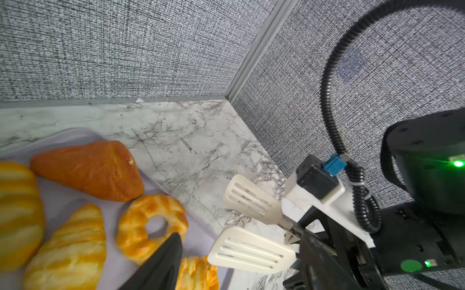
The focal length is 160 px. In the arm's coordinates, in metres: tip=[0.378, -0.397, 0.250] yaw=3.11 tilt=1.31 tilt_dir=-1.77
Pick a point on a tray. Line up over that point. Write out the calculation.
Tray: at (62, 199)
Going straight down, the gripper lands: below the picture
Offset right in the picture ≈ -0.155 m
Offset up in the picture ≈ 0.091 m
Picture right, in the arm's axes = (cos(yaw), sin(yaw)) = (cos(3.11), sin(3.11)) = (-1.000, 0.032)
Picture up, in the arm's axes = (-sin(yaw), cos(yaw)) = (-0.032, -1.000)
Move = offset right × picture right + offset up × picture up = -0.155 × (-1.000, 0.032) + 0.091 × (-0.032, -1.000) = (0.152, -0.096) m
Target = tip + move = (0.378, -0.397) + (0.152, -0.096) = (0.530, -0.493) m
Distance to move = √(0.152² + (-0.096)²) = 0.180 m
Lined up before moving (within 0.02 m)? 0.180 ≥ 0.02, so no
